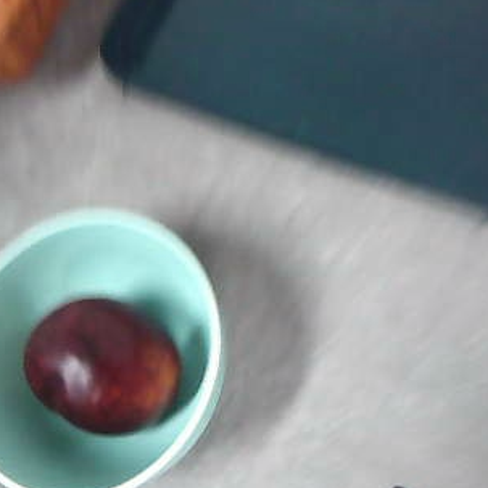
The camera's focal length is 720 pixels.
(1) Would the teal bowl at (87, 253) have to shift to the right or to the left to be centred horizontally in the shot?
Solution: right
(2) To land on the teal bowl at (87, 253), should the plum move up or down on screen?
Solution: up
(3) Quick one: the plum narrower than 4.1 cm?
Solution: No
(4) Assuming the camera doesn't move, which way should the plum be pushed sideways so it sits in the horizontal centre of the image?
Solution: right
